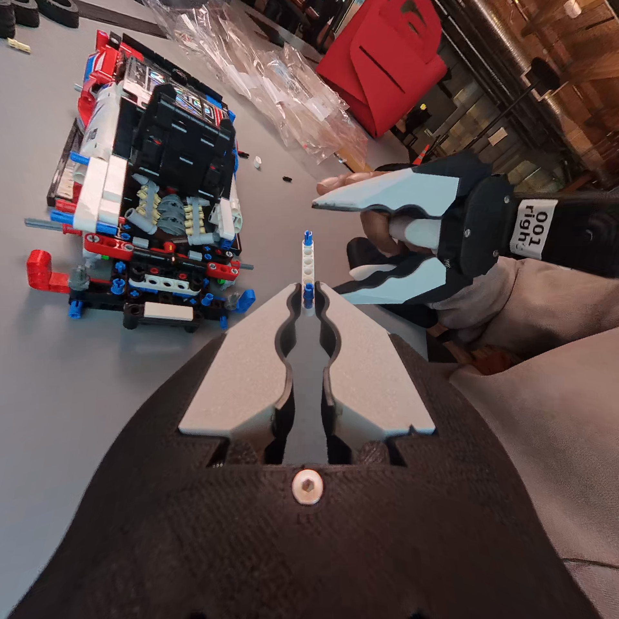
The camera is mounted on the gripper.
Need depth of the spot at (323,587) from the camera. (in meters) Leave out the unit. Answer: 0.039
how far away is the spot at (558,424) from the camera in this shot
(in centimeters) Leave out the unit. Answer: 21.0
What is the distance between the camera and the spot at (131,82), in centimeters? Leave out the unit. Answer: 16.4
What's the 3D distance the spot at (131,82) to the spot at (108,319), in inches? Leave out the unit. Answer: 5.9
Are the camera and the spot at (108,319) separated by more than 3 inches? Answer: yes
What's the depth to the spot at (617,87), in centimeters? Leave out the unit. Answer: 382.5
